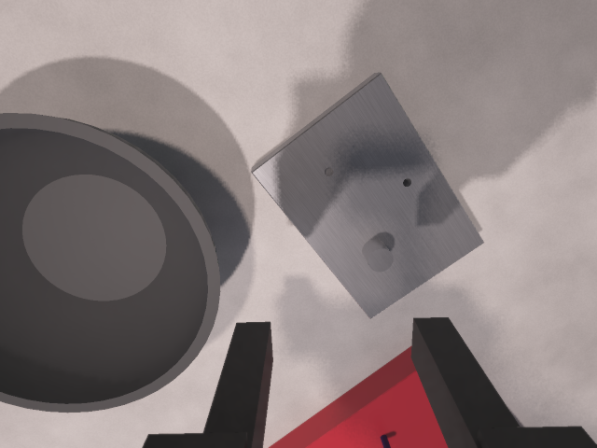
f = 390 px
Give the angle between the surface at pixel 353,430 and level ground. 0 deg
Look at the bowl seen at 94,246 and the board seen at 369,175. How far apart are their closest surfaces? 32 mm
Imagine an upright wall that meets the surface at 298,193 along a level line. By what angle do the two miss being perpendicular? 0 deg
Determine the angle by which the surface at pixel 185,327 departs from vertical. 24 deg
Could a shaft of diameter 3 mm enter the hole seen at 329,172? Yep
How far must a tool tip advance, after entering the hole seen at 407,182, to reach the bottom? 7 mm
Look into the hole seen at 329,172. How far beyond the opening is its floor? 4 mm
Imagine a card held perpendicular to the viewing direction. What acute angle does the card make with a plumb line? 69 deg
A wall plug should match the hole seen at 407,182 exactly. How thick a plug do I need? 4 mm
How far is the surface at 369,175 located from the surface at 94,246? 135 mm
